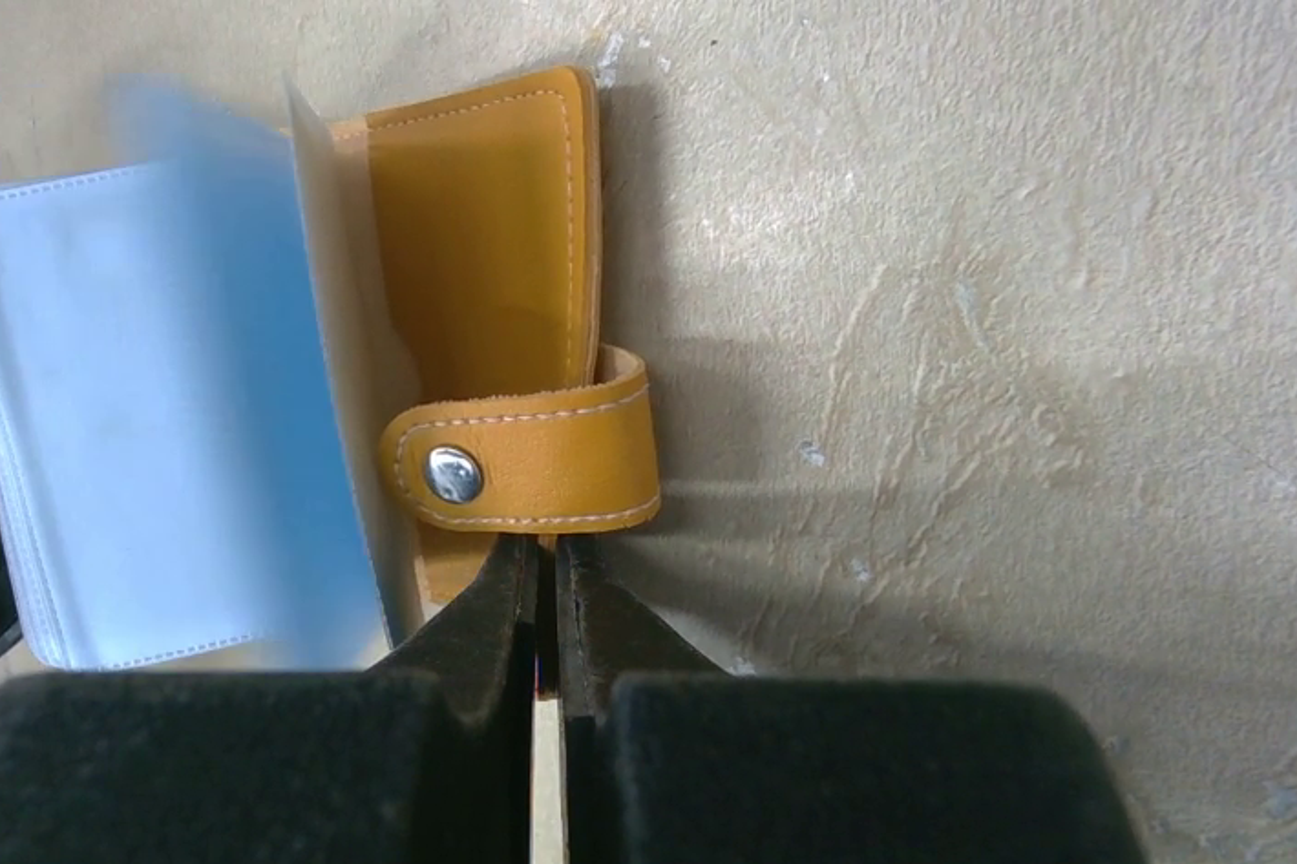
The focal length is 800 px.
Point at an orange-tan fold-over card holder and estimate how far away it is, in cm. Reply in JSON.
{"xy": [481, 156], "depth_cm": 12.8}
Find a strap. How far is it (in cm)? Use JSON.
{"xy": [561, 446], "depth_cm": 11.5}
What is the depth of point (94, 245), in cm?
13.1
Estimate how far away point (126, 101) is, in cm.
20.1
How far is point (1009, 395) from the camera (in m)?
0.102
